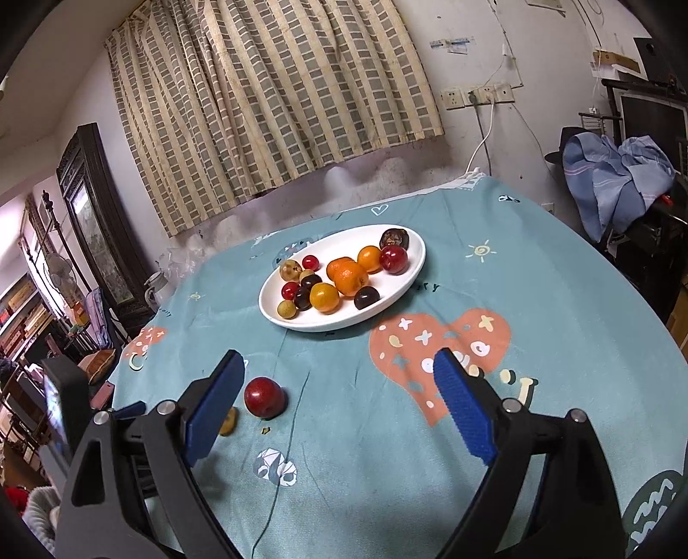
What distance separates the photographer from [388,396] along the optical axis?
21.3 centimetres

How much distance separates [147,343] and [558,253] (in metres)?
0.762

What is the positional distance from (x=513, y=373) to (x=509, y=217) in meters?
0.289

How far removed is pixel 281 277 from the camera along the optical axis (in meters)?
0.436

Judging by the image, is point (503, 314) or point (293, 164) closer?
point (503, 314)

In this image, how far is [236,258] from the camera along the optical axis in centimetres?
69.3

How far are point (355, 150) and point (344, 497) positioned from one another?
1.027 metres

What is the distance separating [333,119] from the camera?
86.7 cm

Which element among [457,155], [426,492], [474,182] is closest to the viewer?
[426,492]

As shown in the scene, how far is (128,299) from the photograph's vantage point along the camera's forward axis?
1.368m

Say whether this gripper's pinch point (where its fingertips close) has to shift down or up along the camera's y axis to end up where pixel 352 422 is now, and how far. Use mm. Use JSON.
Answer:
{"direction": "down", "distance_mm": 84}

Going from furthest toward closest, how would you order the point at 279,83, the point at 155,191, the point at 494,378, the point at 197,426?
the point at 155,191, the point at 279,83, the point at 494,378, the point at 197,426

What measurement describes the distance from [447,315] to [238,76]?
1.061 metres

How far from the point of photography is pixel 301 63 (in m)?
0.744

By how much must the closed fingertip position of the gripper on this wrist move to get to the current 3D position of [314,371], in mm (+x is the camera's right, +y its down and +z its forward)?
(-29, 60, 143)

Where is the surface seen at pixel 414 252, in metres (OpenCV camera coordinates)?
(0.105, -0.041, 0.368)

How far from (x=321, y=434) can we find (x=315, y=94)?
3.405 feet

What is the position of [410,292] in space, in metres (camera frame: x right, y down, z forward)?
(0.087, 0.014, 0.322)

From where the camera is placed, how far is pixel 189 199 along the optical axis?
1124mm

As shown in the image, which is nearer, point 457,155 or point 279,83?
point 279,83

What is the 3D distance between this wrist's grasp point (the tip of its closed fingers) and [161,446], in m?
0.095

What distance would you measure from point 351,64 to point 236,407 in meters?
1.098

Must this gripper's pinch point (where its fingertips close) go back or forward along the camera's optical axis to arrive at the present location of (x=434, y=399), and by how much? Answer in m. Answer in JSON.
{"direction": "forward", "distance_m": 0.065}

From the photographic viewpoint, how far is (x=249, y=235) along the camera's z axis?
1.283m

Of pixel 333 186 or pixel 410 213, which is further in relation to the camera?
pixel 333 186

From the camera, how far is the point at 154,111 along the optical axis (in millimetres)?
877

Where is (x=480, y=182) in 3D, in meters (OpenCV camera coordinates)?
(0.308, -0.218, 0.498)
